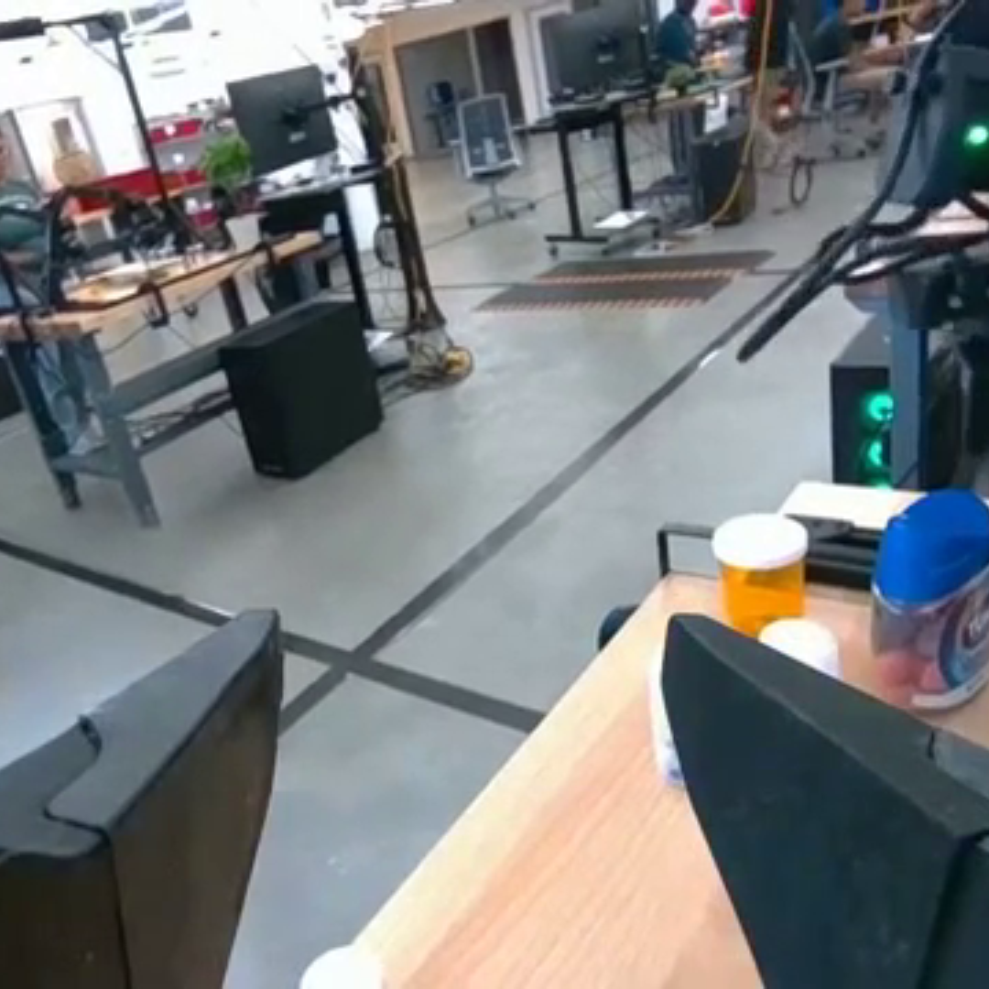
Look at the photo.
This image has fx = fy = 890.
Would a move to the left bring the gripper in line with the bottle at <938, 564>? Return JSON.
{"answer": false}
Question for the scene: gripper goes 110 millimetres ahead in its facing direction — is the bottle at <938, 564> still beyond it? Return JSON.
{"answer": true}
